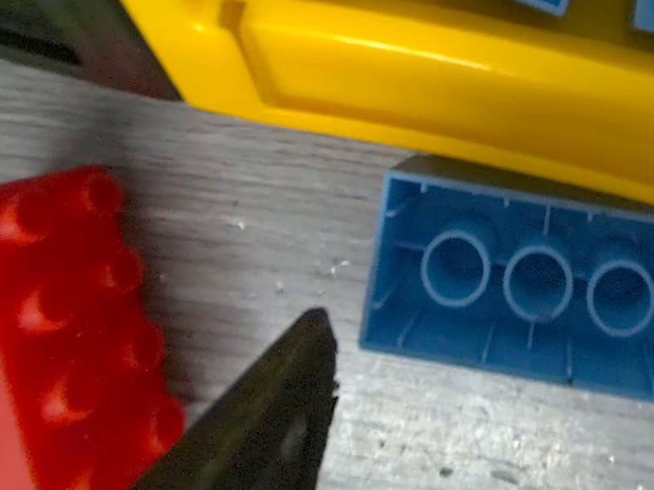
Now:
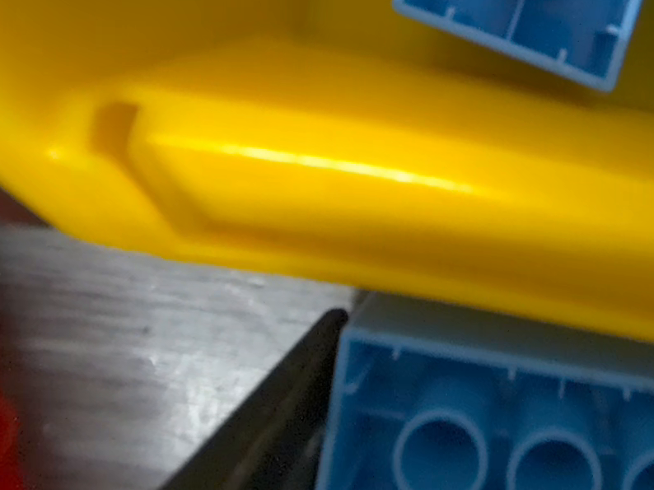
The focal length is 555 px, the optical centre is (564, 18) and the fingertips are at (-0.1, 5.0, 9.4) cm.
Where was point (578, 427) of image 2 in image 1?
[556, 245]
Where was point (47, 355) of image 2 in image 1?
[162, 222]
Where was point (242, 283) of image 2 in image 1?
[307, 167]
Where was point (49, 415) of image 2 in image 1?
[164, 267]
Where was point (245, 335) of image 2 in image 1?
[310, 207]
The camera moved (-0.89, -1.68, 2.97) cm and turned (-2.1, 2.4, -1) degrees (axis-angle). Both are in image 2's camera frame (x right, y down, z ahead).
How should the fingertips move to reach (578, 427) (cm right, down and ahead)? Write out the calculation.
Same point in image 1: (556, 245)
Lens distortion: small
Corrected for the turn = (556, 245) rotated by (2.1, -2.4, 1) degrees = (529, 222)
Disparity in y = 222 - 427 = -205 px
Pixels from centre = 222 - 18 = 204 px
Depth = (focal length * move down - pixels from centre * move ahead) / disparity = (555 * (-1.68) - 204 * 2.97) / (-205) = (-932.4 - 605.88) / (-205) = -1538.28 / (-205) = 7.5 cm
Right of the camera ~ 0.2 cm
Down from the camera ~ 5.2 cm
Offset = (right, down, depth) - fingertips = (0.2, 5.2, 7.5) - (-0.1, 5.0, 9.4) = (0.3, 0.2, -1.9) cm
Between the fingers? yes
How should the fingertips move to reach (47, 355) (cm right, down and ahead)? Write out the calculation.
Same point in image 1: (162, 222)
Lens distortion: small
Corrected for the turn = (162, 222) rotated by (2.1, -2.4, 1) degrees = (127, 198)
Disparity in y = 198 - 355 = -157 px
Pixels from centre = 198 - 18 = 180 px
Depth = (focal length * move down - pixels from centre * move ahead) / disparity = (555 * (-1.68) - 180 * 2.97) / (-157) = (-932.4 - 534.6) / (-157) = -1467 / (-157) = 9.3 cm
Right of the camera ~ -8.6 cm
Down from the camera ~ 5.3 cm
Offset = (right, down, depth) - fingertips = (-8.6, 5.3, 9.3) - (-0.1, 5.0, 9.4) = (-8.5, 0.3, -0.1) cm
Between the fingers? no
